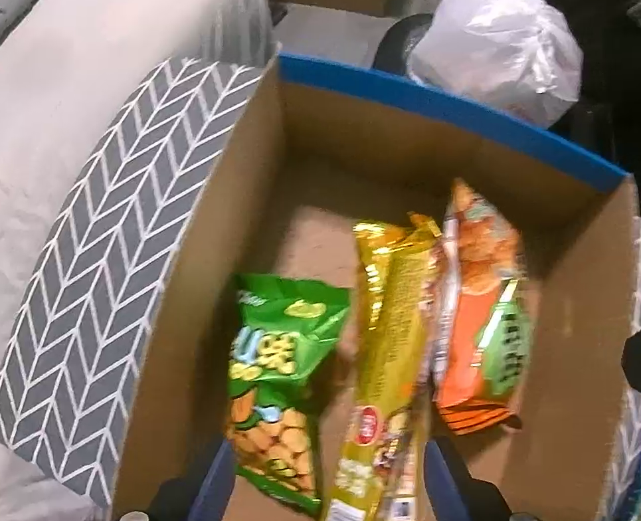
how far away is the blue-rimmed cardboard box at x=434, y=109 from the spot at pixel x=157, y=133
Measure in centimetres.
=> 23 centimetres.
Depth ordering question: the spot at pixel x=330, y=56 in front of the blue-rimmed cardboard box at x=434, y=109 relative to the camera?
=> No.
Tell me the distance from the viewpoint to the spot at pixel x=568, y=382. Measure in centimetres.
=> 20 centimetres.
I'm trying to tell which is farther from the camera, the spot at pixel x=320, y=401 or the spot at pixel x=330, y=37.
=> The spot at pixel x=330, y=37.
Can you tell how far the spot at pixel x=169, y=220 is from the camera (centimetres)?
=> 30 centimetres.
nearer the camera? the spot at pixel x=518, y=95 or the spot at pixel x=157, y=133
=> The spot at pixel x=157, y=133.
